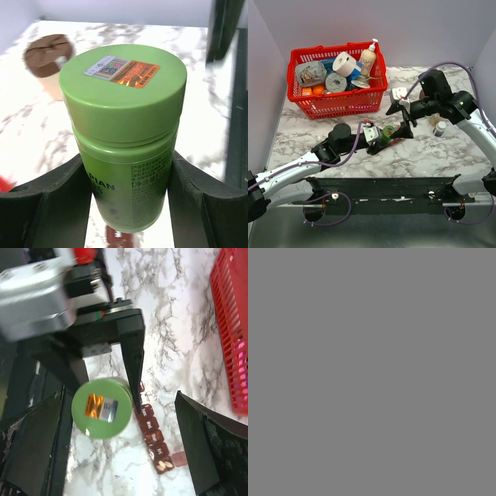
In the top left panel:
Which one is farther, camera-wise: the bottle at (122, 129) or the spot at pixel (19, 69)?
Farther: the spot at pixel (19, 69)
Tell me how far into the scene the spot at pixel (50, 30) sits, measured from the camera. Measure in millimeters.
Somewhere near 728 mm.
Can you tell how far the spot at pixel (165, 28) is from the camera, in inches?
Its depth is about 24.2 in.
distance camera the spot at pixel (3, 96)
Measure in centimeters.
56.8 cm.
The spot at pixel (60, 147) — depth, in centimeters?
The camera is 43.6 cm from the spot at pixel (60, 147).
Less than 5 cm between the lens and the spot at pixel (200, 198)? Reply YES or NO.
NO.
